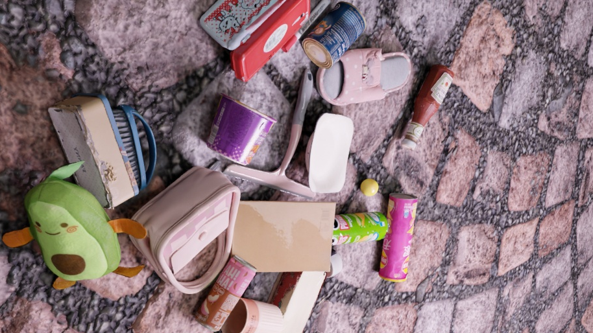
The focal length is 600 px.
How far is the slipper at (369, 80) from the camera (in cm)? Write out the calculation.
Edge pixels: (315, 81), (411, 65)
True size across the line of sight ≈ 20.6 cm
Size in pixels = √((411 - 315)² + (81 - 65)²) = 97 px
Distance = focal length × true size / size in pixels = 600 × 20.6 / 97 = 127.4 cm
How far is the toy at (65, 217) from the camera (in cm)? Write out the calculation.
Edge pixels: (46, 177), (137, 275)
True size across the line of sight ≈ 20.2 cm
Size in pixels = √((137 - 46)² + (275 - 177)²) = 134 px
Distance = focal length × true size / size in pixels = 600 × 20.2 / 134 = 90.4 cm
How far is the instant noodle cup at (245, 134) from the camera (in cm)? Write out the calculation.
Edge pixels: (221, 95), (275, 123)
True size across the line of sight ≈ 11.0 cm
Size in pixels = √((275 - 221)² + (123 - 95)²) = 61 px
Distance = focal length × true size / size in pixels = 600 × 11.0 / 61 = 108.2 cm
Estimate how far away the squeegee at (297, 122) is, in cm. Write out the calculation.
Edge pixels: (309, 68), (224, 173)
True size across the line of sight ≈ 26.8 cm
Size in pixels = √((309 - 224)² + (173 - 68)²) = 135 px
Distance = focal length × true size / size in pixels = 600 × 26.8 / 135 = 119.1 cm
